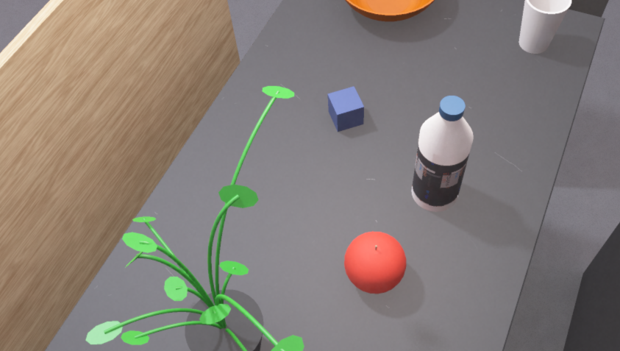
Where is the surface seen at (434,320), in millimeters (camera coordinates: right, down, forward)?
(162, 189, 847)

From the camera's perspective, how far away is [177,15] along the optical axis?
135.9cm

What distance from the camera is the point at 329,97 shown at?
1005mm

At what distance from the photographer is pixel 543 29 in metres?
1.034

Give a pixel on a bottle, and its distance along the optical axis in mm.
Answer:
[442,157], 820 mm

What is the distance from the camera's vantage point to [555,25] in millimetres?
1029

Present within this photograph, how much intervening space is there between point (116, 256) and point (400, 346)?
1.364ft

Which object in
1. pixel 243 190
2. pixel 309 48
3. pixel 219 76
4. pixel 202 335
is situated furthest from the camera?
pixel 219 76

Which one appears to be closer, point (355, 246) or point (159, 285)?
point (355, 246)

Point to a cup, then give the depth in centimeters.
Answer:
[541,22], 102.1 centimeters

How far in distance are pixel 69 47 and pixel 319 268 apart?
0.571 m

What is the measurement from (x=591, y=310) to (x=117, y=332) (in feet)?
4.077

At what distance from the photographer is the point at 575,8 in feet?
4.639

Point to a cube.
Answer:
[346,109]

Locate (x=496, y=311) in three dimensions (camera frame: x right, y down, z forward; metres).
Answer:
(0.244, 0.178, 0.849)

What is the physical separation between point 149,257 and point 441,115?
390 millimetres

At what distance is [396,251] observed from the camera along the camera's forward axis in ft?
2.720

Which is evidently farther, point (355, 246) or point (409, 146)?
point (409, 146)

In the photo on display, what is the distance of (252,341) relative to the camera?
758 mm

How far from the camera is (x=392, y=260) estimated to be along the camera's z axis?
2.695ft
